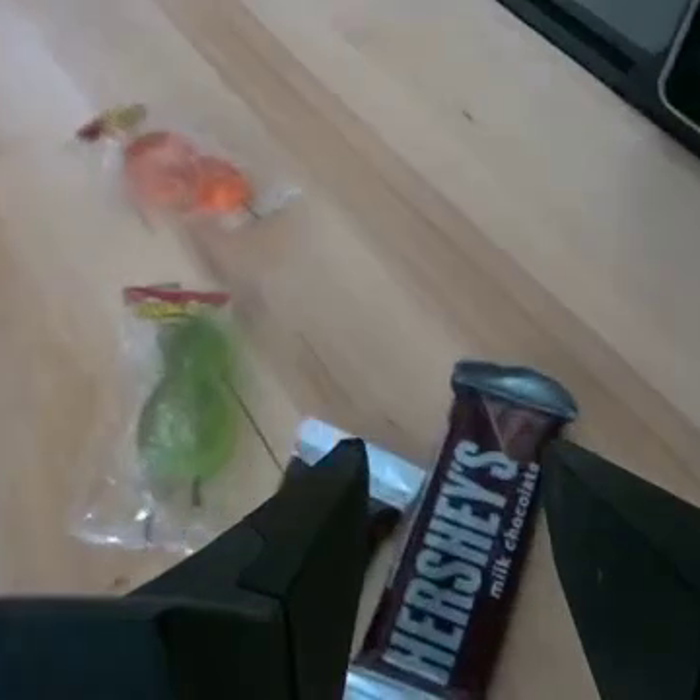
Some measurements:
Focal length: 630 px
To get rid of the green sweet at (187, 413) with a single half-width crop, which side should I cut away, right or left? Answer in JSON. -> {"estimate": "left"}
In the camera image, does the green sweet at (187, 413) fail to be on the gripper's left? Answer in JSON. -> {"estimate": "no"}
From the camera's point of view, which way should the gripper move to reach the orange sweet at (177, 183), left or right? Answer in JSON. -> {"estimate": "left"}
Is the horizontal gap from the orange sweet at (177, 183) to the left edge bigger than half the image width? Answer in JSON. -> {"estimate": "no"}
